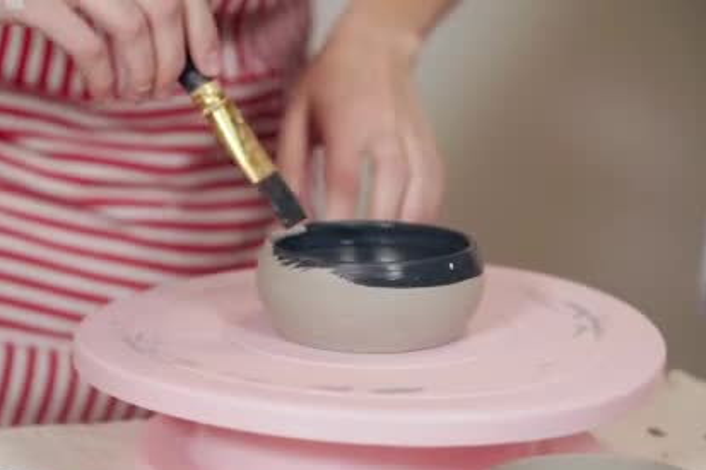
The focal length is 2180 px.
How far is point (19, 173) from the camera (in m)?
1.299
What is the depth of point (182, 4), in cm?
109.6
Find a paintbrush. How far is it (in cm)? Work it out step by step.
Location: (241, 144)
Endpoints: (187, 58), (298, 223)
Apparent size = sqrt((298 - 187)^2 + (223 - 58)^2) = 199 px
Physical size: about 10.3 cm
Distance from the camera = focal length * physical size / apparent size = 2180 * 10.3 / 199 = 112.8 cm
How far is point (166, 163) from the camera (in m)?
1.331
